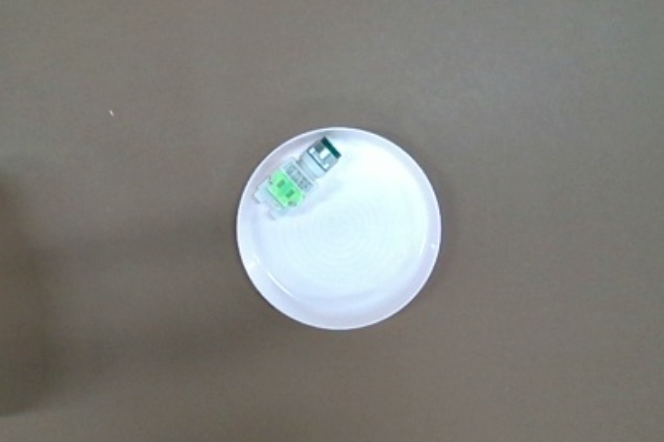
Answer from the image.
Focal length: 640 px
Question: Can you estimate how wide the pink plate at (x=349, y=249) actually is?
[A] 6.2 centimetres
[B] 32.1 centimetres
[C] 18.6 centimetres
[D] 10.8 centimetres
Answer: [C] 18.6 centimetres

